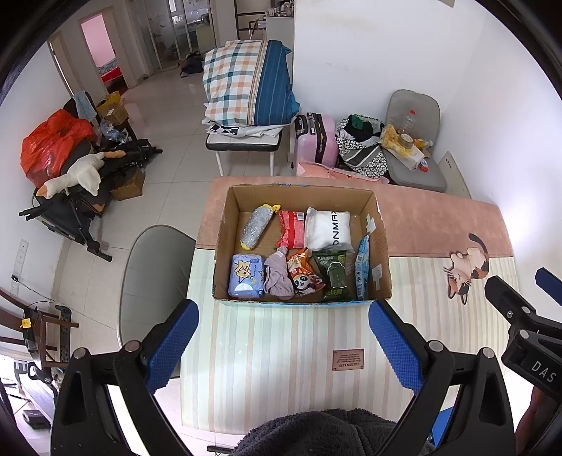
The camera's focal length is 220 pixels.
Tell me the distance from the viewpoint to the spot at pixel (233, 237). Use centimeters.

Around 51.0 cm

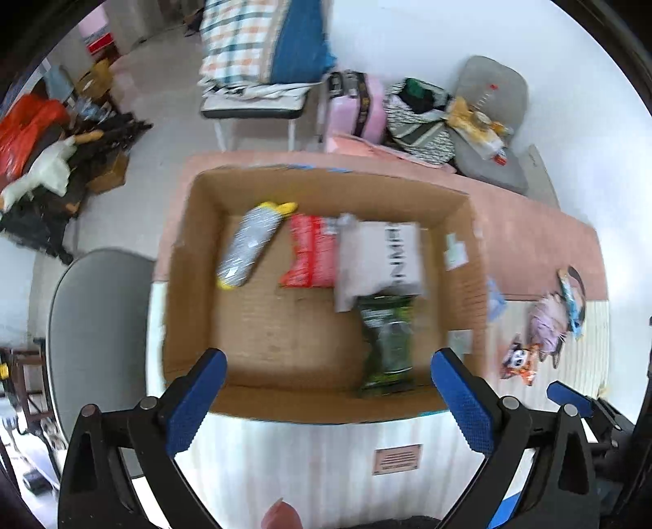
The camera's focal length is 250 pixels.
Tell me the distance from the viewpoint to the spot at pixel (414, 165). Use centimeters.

Around 40.3 cm

